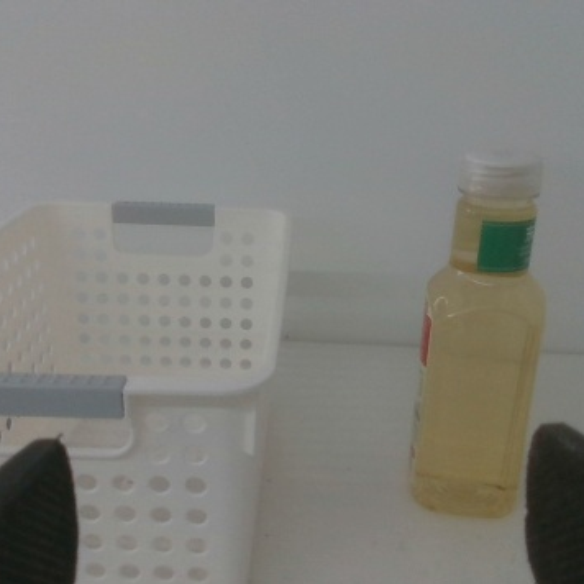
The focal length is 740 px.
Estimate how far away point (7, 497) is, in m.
0.094
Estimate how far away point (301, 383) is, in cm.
57.7
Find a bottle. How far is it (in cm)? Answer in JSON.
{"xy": [483, 322], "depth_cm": 37.8}
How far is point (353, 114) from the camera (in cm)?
57.7
